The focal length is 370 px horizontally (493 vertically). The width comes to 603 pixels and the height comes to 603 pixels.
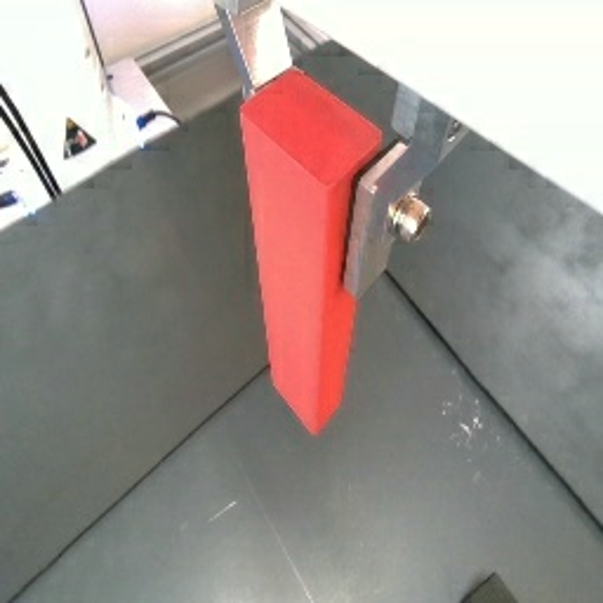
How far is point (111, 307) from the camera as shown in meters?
0.329

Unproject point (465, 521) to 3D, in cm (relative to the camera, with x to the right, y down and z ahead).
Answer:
(16.8, 16.0, 35.9)

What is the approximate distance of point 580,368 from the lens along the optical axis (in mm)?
361

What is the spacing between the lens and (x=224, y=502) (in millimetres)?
361

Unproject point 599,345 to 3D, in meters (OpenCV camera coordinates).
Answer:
(0.295, 0.030, 0.353)

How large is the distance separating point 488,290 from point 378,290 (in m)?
0.126

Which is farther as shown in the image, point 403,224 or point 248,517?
point 248,517

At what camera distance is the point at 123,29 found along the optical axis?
2.179ft

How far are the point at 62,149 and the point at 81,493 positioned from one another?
26.8 cm

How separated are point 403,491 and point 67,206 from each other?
36.6cm

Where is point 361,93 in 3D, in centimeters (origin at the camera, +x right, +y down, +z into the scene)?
(8.5, -20.0, 46.4)

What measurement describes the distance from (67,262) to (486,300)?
0.418 m

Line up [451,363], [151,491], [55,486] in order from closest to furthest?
[55,486] → [151,491] → [451,363]

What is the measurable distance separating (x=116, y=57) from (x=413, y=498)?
0.731m

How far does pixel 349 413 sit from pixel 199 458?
16.3 cm

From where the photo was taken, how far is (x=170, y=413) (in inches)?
14.55

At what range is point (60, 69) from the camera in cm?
36.4

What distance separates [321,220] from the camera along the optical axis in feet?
0.386

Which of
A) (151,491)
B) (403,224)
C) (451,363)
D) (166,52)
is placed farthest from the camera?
(166,52)

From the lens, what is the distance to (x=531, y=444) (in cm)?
39.1

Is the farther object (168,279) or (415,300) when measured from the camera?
(415,300)

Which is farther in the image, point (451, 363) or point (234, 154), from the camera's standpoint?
point (451, 363)

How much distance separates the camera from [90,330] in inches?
12.74
